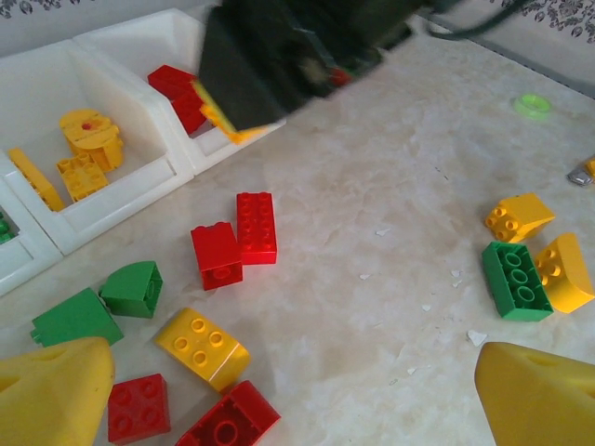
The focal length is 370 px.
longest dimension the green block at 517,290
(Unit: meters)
Approx. 0.069 m.
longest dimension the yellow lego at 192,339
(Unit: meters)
Approx. 0.059 m.
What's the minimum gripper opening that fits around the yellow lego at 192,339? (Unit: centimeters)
Approx. 3.0 cm.
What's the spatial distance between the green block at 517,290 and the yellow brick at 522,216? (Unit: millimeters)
Approx. 75 mm.
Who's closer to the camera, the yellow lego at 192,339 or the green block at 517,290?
The yellow lego.
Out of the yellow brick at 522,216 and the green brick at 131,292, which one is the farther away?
The yellow brick.
